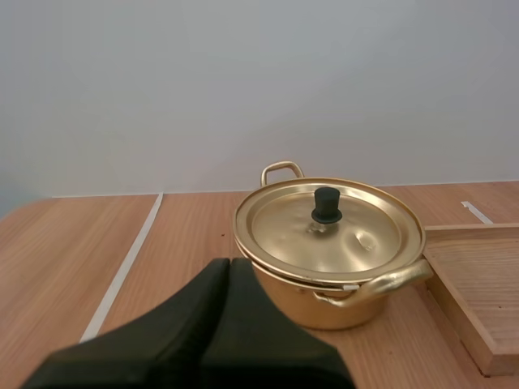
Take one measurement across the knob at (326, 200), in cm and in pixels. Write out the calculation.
True size ≈ 3.2 cm
Edge pixels: (326, 187), (326, 224)
Size in pixels = 224 - 187 = 37 px
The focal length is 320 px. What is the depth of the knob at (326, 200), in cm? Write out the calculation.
Distance = focal length × true size / size in pixels = 320 × 3.2 / 37 = 27.7 cm
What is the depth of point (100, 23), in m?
0.38
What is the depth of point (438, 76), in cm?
42.5
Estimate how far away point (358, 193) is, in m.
0.34
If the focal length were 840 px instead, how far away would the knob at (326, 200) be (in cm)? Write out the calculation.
Distance = focal length × true size / size in pixels = 840 × 3.2 / 37 = 72.6 cm
